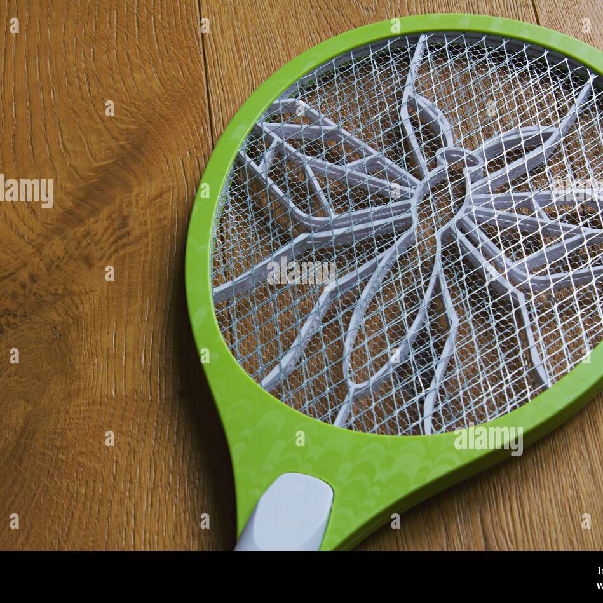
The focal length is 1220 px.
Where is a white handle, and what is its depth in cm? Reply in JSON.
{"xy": [289, 514], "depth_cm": 45.6}
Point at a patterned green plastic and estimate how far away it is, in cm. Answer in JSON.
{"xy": [433, 456], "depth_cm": 45.9}
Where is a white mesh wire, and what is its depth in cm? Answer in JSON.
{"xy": [433, 230], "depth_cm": 51.1}
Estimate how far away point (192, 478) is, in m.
0.503
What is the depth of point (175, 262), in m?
0.549
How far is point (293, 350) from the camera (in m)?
0.492
